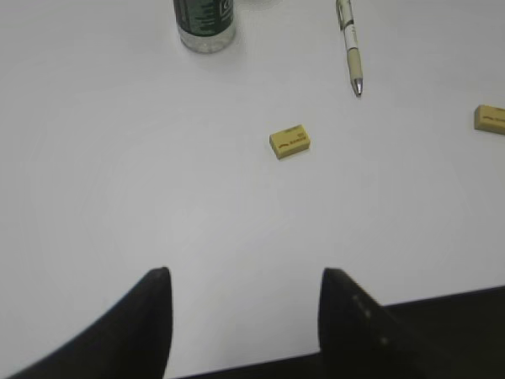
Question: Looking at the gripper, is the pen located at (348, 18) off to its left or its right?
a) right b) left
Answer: a

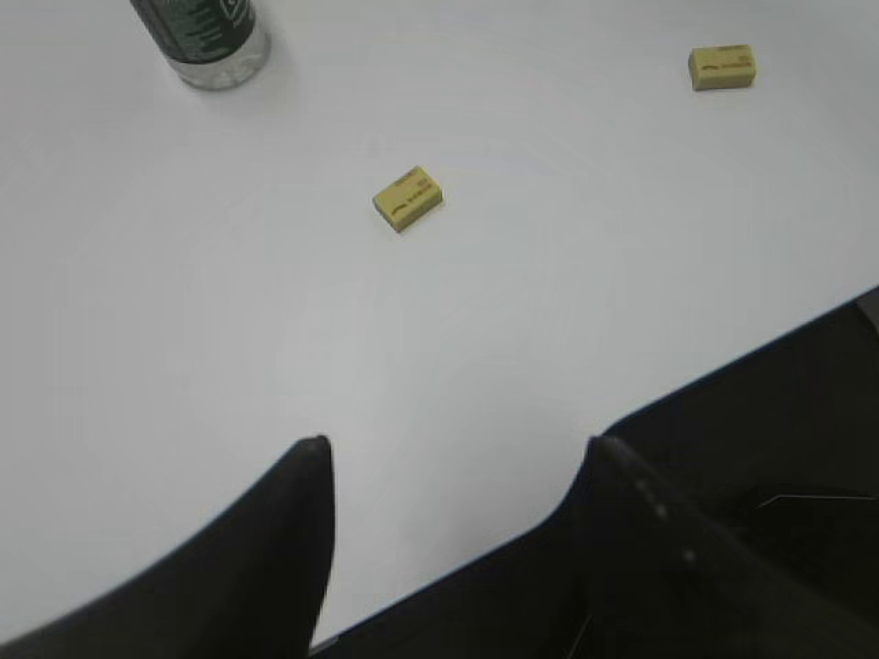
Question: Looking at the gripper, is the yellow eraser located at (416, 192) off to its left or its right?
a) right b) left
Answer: b

